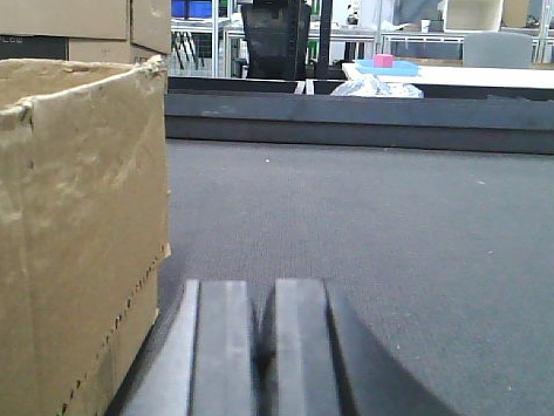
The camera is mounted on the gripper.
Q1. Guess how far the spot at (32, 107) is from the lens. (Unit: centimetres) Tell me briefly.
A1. 20.3 centimeters or so.

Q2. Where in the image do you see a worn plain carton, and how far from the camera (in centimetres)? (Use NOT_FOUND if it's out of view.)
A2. (15, 256), 19.7 centimeters

